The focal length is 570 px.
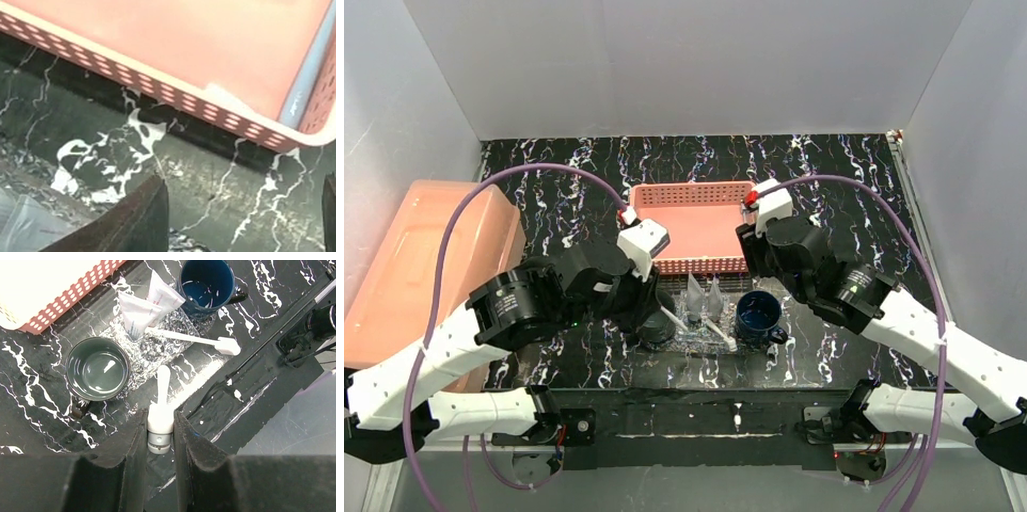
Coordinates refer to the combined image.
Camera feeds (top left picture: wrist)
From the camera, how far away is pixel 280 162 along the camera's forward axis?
39.2cm

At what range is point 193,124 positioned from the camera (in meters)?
0.40

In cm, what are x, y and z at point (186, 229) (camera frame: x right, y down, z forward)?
(1.4, 6.9, 38.2)

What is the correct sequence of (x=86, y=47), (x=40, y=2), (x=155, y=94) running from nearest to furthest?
(x=86, y=47)
(x=155, y=94)
(x=40, y=2)

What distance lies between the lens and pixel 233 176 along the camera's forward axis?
1.281 ft

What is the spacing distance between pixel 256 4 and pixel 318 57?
0.201ft

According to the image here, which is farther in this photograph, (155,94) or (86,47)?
(155,94)

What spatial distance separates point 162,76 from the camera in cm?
31.9

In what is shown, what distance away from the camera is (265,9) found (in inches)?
16.28

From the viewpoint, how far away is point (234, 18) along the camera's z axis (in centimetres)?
41.2

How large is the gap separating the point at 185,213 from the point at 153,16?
0.14 meters

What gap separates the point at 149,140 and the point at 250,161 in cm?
7.1

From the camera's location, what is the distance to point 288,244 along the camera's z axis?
0.38 m

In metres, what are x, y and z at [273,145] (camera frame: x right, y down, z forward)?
(0.071, 0.013, 0.372)

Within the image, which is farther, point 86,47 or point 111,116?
point 111,116

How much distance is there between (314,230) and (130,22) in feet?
0.64

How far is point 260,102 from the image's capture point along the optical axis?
15.69 inches
